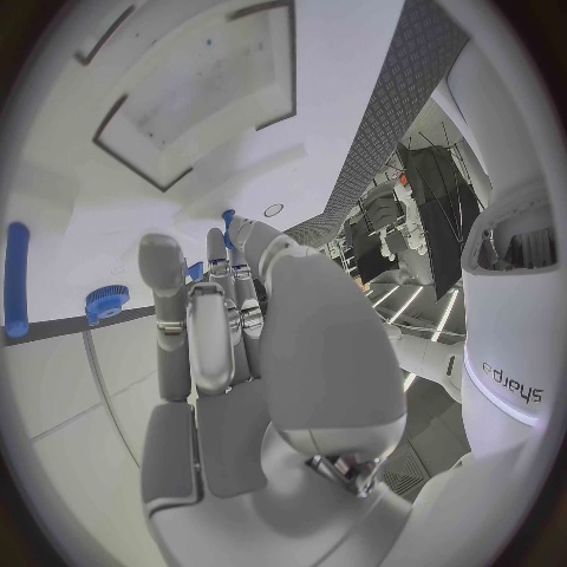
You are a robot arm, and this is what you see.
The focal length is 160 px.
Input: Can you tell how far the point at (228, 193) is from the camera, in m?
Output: 0.109 m or so.
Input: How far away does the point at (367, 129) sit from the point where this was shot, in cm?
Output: Roughly 10.2 cm.
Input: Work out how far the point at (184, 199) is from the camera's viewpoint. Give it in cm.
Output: It's about 9.2 cm away.
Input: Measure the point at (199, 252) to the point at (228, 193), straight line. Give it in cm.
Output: approx 9.1 cm
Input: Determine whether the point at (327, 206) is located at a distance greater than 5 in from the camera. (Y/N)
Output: Y
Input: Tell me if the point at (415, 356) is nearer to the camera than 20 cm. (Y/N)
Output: N
